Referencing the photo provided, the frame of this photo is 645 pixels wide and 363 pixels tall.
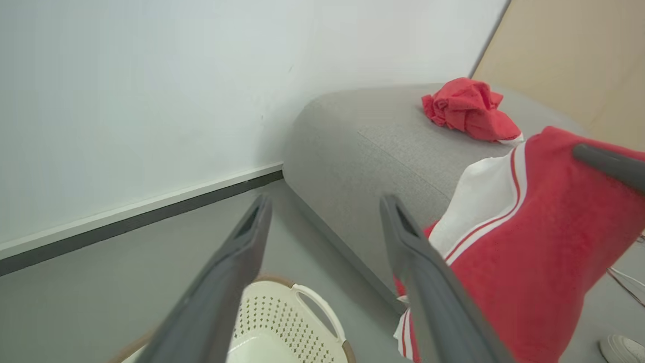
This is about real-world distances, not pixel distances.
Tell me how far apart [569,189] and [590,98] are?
4.365 ft

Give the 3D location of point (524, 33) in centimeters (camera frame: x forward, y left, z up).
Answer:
(109.8, -85.7, 62.9)

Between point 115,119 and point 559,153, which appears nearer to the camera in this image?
point 559,153

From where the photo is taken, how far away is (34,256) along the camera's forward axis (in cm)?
45.4

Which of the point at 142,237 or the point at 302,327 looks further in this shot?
the point at 142,237

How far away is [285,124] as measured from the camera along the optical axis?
2.350 ft

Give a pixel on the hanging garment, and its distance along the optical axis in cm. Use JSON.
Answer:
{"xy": [527, 250], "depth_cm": 18.9}

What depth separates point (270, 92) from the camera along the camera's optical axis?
2.038ft

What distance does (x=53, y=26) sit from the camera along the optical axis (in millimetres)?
316

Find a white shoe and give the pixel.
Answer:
[627, 352]

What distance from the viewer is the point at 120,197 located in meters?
0.51

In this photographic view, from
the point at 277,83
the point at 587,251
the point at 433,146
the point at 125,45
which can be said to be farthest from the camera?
the point at 277,83

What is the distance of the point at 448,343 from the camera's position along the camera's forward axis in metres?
0.06

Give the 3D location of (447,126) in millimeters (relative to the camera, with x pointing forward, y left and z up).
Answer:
(538, -249, 110)

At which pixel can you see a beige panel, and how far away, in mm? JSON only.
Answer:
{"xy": [593, 56], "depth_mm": 998}

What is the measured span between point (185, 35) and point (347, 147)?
0.34m

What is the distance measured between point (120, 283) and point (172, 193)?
0.20 m

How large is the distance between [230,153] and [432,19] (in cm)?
77.1

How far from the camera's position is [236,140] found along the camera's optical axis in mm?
634

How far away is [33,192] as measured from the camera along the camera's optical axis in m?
0.40
